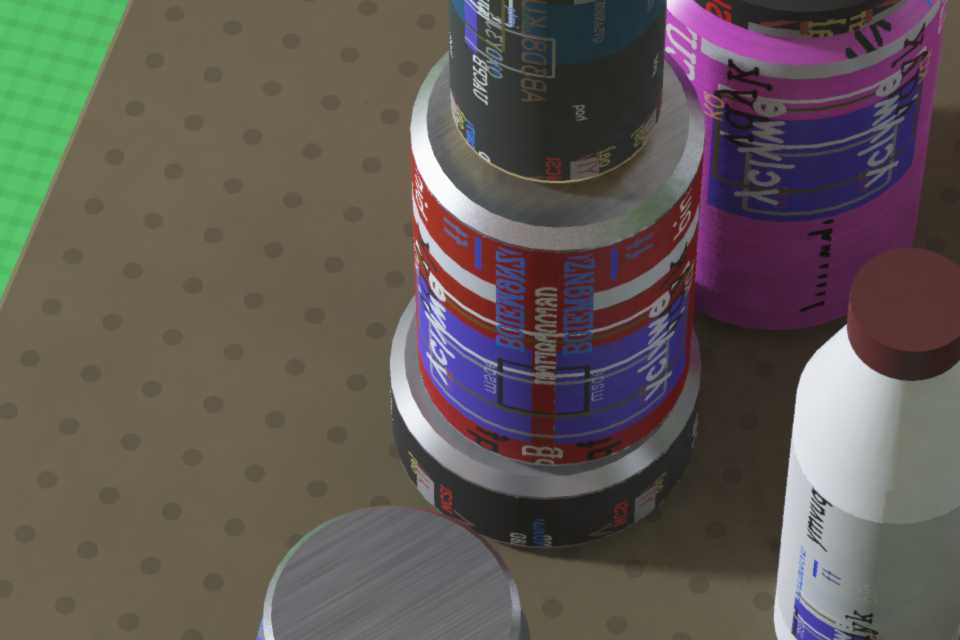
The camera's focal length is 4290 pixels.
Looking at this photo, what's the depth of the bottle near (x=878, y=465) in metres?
Depth: 1.054 metres.
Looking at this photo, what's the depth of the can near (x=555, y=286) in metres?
Depth: 1.072 metres.
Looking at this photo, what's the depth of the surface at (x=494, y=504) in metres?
Depth: 1.155 metres.
